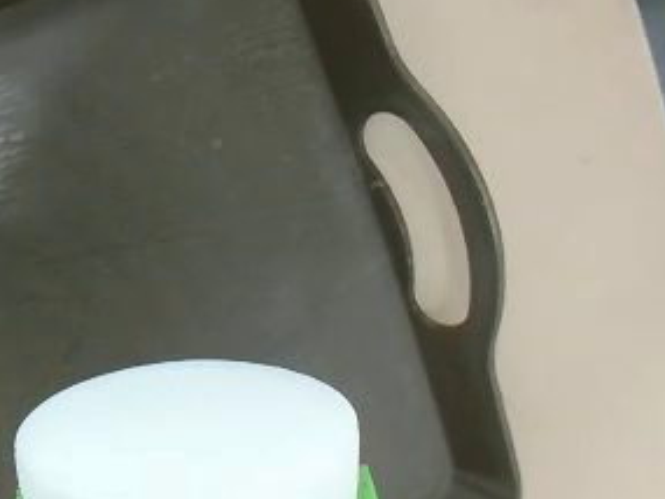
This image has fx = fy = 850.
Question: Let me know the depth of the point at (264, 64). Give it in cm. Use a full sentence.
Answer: The z-distance from the camera to the point at (264, 64) is 29.5 cm.

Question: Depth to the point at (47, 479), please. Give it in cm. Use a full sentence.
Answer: The camera is separated from the point at (47, 479) by 10.6 cm.

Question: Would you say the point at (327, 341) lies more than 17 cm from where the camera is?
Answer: yes

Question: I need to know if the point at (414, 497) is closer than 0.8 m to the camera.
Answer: yes

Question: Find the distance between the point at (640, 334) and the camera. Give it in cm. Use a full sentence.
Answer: Measured from the camera, the point at (640, 334) is 36.5 cm away.

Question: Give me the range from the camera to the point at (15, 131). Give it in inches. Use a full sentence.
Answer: The point at (15, 131) appears at a camera distance of 10.8 in.

